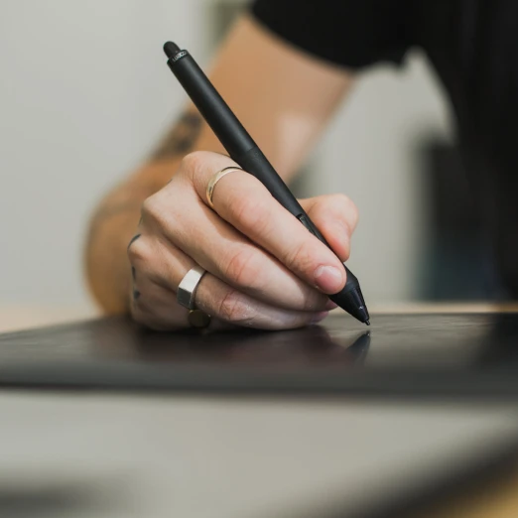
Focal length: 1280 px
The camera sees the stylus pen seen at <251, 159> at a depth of 56 cm.
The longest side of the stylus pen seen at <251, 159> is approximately 15 cm.
